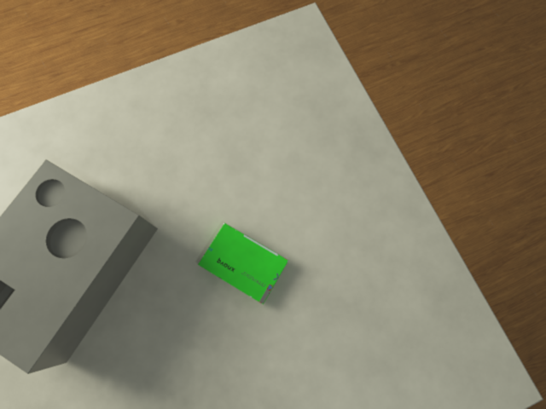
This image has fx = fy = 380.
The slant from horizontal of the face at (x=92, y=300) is 90°.
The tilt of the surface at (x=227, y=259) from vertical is 90°.
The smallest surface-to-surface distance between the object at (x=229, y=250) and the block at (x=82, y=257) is 7.4 cm.
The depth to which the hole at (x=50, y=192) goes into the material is 0.6 cm.
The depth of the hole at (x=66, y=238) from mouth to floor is 0.9 cm.
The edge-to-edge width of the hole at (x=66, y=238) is 4.5 cm.
